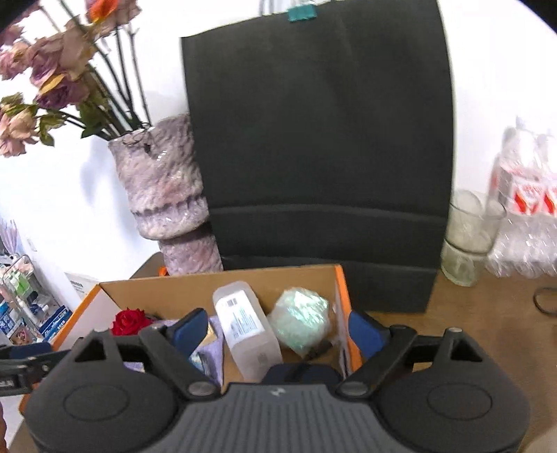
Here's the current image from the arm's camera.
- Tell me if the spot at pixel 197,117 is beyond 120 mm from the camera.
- Yes
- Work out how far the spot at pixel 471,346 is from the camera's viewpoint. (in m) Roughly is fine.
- 0.07 m
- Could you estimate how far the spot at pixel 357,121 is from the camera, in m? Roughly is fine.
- 0.19 m
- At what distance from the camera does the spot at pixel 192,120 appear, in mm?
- 231 mm
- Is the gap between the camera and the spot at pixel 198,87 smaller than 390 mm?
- Yes
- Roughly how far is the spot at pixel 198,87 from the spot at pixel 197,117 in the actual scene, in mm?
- 33 mm
